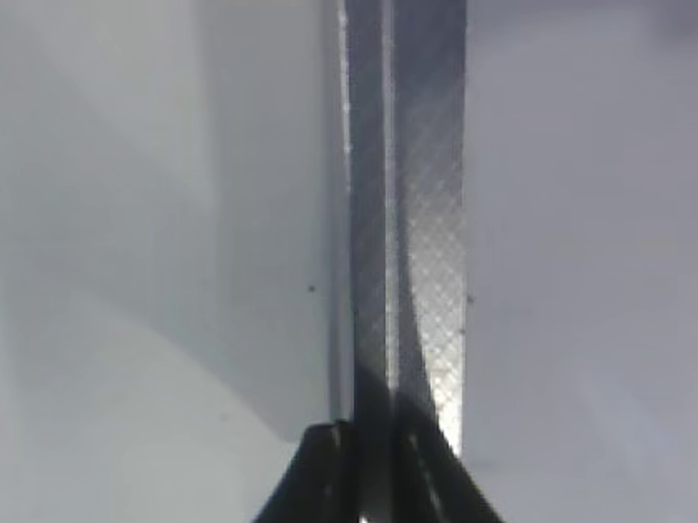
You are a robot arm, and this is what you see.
Camera distance of the spot at pixel (x=504, y=215) (mm)? Answer in a sentence.
Answer:
It's 101 millimetres away.
Looking at this photo, what's the depth of the spot at pixel (x=253, y=371) (mm)? Answer in a sentence.
Answer:
That's 109 millimetres.
distance from camera to the spot at pixel (x=449, y=22) (mm)? Tell me briefly.
Answer:
Somewhere near 96 millimetres.
Need depth of the spot at pixel (x=535, y=407) from the camera. In mm, please. Tell me briefly.
Answer:
113 millimetres.
please estimate depth for the spot at pixel (x=639, y=374)
In mm, please. Answer in a sentence.
Answer:
The spot at pixel (x=639, y=374) sits about 112 millimetres away.
I want to know how far the spot at pixel (x=650, y=248) is from the camera. In mm, please. Tell me briefly.
Answer:
Depth: 104 millimetres.
Checking: how far is the spot at pixel (x=394, y=304) from my camera right now (mm)? Tell me briefly.
Answer:
Looks like 104 millimetres.
